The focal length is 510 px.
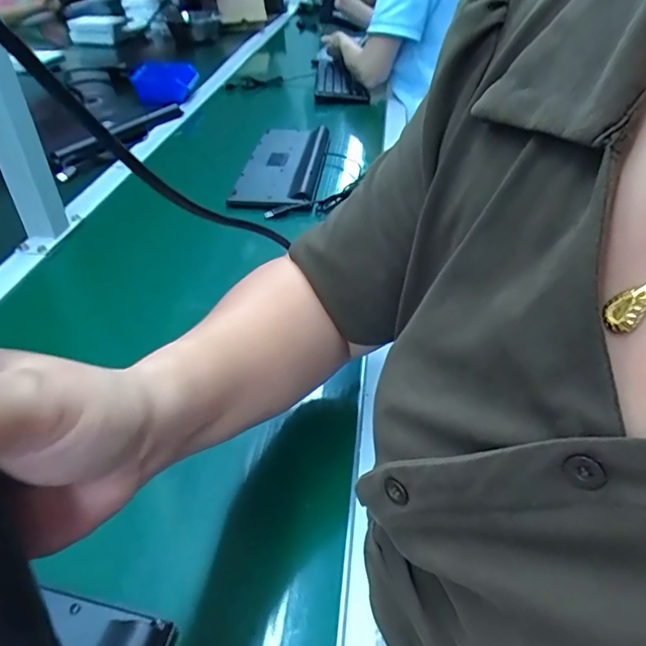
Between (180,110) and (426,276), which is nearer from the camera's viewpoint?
(426,276)

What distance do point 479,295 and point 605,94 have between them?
0.085 meters

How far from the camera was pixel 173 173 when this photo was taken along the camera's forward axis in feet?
3.337

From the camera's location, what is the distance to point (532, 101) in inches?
8.10

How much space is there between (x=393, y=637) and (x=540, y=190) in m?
0.257

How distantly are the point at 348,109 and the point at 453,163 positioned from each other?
0.964 metres

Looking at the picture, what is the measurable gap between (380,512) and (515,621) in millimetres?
76

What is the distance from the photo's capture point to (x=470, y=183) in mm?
238

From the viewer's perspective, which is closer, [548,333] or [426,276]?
[548,333]

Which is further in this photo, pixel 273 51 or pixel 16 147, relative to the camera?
pixel 273 51

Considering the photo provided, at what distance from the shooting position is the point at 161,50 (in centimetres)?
158.8

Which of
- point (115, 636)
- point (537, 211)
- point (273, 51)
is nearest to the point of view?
point (537, 211)

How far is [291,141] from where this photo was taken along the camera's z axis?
0.901 metres

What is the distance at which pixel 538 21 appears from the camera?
0.218 m

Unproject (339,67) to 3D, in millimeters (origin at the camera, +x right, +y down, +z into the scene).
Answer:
(37, -594, 1198)

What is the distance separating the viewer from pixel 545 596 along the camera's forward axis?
182mm

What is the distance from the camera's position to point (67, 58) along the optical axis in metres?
1.295

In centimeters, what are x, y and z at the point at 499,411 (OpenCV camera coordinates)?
(7.1, 3.6, 20.6)

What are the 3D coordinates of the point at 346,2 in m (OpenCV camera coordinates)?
(0.061, -0.836, 1.340)

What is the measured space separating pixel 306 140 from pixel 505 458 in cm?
81.5

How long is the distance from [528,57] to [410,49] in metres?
0.973

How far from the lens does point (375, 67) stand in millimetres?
1121

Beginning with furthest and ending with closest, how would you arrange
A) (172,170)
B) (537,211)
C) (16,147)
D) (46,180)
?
(172,170), (46,180), (16,147), (537,211)
